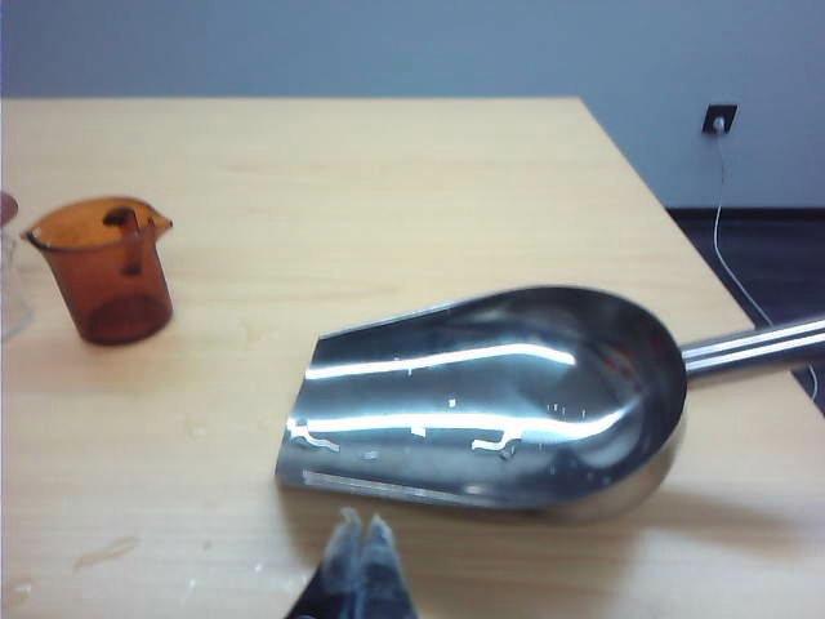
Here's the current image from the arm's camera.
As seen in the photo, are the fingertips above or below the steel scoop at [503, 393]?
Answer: The fingertips appear below the steel scoop at [503, 393] in the photo.
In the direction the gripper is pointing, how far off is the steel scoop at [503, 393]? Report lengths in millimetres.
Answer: 142 millimetres or so.
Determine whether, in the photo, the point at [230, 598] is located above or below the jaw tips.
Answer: The point at [230, 598] appears below the jaw tips in the photo.
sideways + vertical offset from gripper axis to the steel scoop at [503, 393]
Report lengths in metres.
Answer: You'd move 0.043 metres to the right and 0.088 metres down.
